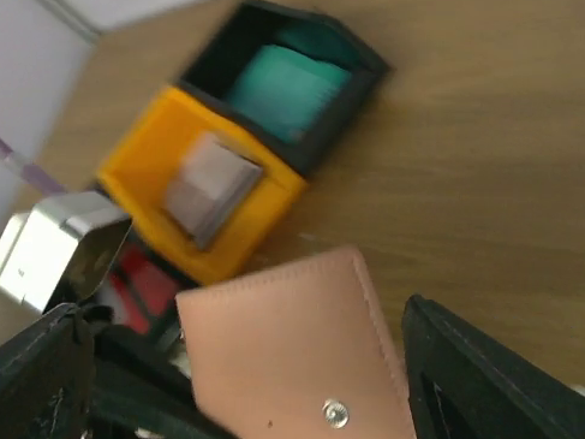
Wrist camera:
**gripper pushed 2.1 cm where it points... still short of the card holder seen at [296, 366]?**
yes

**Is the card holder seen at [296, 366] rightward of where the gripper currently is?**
yes

